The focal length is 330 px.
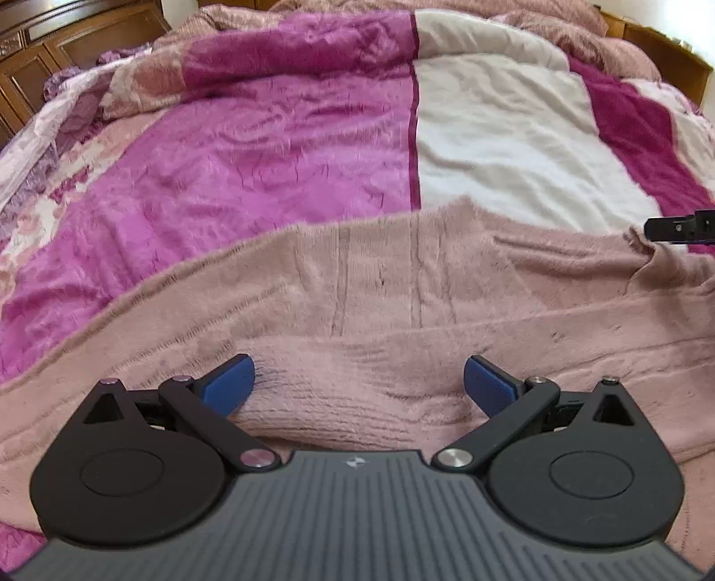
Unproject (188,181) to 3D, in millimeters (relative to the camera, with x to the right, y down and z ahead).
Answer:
(-162, -95, 281)

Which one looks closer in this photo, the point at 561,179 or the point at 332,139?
the point at 561,179

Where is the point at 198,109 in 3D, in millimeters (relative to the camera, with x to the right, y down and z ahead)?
(-248, -266, 428)

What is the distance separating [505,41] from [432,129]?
0.287 meters

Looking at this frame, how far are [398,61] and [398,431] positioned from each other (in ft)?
1.714

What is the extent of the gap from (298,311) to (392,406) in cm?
7.3

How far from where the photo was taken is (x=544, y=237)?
0.717 feet

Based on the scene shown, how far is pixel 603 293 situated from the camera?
0.187m

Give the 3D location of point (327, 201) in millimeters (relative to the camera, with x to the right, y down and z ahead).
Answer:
(-24, -63, 261)

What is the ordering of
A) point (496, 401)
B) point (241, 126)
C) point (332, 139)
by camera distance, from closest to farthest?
point (496, 401), point (332, 139), point (241, 126)

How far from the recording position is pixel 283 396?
0.143 meters

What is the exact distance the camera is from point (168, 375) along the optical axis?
0.156m

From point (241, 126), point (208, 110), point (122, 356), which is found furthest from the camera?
point (208, 110)

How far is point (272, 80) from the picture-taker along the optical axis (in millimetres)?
429

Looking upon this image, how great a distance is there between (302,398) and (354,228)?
0.121 metres

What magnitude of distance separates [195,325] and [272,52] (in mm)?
434

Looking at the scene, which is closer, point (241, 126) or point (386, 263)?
point (386, 263)

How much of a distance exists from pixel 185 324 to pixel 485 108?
40.8 centimetres

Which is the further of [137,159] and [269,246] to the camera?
[137,159]

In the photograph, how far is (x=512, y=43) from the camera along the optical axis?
1.323ft

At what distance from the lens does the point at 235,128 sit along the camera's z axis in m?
0.364

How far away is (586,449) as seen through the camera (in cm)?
5.2

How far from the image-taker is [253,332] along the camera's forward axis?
176 mm
